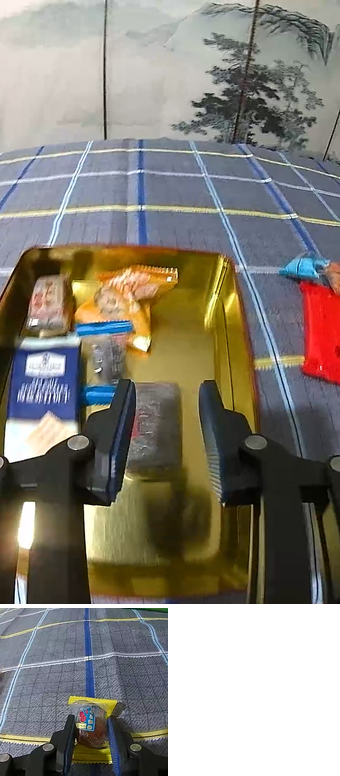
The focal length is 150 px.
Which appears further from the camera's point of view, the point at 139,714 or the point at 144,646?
the point at 144,646

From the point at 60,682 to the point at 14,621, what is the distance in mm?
292

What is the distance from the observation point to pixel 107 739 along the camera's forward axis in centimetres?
11.1

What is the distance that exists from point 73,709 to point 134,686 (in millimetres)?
72

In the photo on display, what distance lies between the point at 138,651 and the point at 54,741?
0.161 metres

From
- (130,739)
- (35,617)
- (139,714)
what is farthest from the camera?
(35,617)

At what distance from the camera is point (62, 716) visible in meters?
0.146

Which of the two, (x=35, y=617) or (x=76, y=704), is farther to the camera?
(x=35, y=617)

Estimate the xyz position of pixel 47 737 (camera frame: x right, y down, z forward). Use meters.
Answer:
(-0.035, 0.044, 0.134)

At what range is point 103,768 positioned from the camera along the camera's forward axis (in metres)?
0.110

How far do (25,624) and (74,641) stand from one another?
0.559 ft

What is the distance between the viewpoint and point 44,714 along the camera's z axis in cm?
15.0

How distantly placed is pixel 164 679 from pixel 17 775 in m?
0.167

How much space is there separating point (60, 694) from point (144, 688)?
9.2 centimetres

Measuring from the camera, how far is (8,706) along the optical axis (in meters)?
0.165

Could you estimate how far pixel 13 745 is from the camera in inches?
5.20

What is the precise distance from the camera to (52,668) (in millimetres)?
191

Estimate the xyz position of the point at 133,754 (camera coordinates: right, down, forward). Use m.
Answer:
(0.027, 0.035, 0.074)

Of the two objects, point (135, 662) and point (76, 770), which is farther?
point (135, 662)

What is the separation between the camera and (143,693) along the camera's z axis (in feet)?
0.478

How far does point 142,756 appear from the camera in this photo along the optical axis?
0.070 metres

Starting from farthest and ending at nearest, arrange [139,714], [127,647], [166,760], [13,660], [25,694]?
[13,660] → [127,647] → [25,694] → [139,714] → [166,760]

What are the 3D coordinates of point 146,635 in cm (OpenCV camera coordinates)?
(9.9, -8.8, 20.5)
